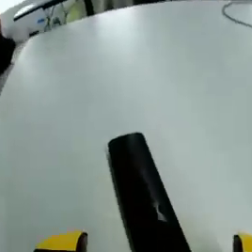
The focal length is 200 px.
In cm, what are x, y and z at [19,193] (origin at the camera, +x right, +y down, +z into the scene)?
(-11.9, 7.0, 18.6)

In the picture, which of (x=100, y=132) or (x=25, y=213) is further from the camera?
(x=100, y=132)

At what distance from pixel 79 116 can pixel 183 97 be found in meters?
0.134

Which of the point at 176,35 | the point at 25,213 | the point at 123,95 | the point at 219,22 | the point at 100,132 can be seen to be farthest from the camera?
the point at 219,22

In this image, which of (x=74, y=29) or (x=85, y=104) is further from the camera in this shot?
(x=74, y=29)

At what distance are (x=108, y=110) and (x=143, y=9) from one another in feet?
1.776

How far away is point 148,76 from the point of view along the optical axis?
285 mm

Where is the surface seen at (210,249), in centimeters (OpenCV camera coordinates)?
(6.0, 9.3, 11.8)

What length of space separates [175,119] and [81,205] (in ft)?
0.441

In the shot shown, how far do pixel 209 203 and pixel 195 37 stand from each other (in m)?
0.352

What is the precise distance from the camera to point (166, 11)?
0.549 metres

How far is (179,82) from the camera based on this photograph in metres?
0.263

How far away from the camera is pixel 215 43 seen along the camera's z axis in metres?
0.342

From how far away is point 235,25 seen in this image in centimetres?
41.6

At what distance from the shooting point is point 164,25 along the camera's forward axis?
1.456 ft

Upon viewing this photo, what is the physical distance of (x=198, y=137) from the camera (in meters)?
0.193

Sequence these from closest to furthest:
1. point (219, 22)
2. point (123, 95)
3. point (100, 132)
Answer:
1. point (100, 132)
2. point (123, 95)
3. point (219, 22)

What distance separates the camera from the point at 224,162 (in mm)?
167

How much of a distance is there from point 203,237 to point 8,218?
190mm

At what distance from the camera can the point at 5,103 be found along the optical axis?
0.323 m

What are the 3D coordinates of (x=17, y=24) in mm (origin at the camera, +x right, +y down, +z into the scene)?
(-2245, -2014, 3183)

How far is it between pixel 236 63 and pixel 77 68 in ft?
0.911

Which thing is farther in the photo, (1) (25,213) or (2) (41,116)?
(2) (41,116)
